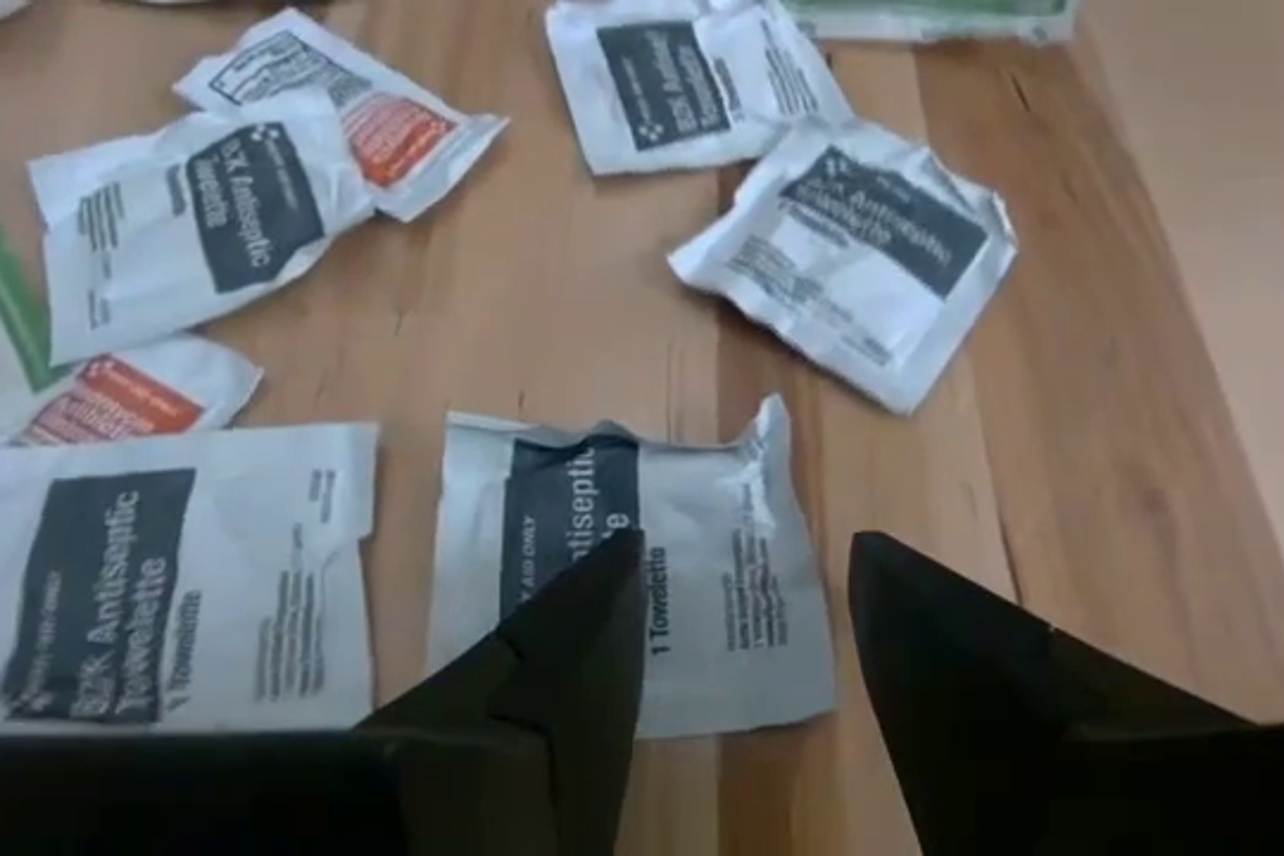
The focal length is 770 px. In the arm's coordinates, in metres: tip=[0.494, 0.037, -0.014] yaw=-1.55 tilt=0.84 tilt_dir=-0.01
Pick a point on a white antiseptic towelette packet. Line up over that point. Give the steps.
White antiseptic towelette packet: pixel (707, 583)
Spot straight below the gripper: (752, 566)
Offset right in the image ~ -0.006 m
Offset up in the image ~ -0.003 m
Image right, in the arm's axes = (cos(yaw), sin(yaw)) = (cos(-1.55), sin(-1.55)) = (0.021, -1.000)
Image up, in the arm's axes = (-sin(yaw), cos(yaw)) = (1.000, 0.021)
Move = offset right * image right + offset up * image up = -0.006 * (0.021, -1.000) + (-0.003) * (1.000, 0.021) = (-0.003, 0.006) m
New position = tip + move = (0.494, 0.037) + (-0.003, 0.006) = (0.491, 0.043) m
Distance to move = sqrt((-0.003)**2 + 0.006**2) = 0.007 m
Lined up already (within 0.02 m)? 0.007 < 0.02, so yes
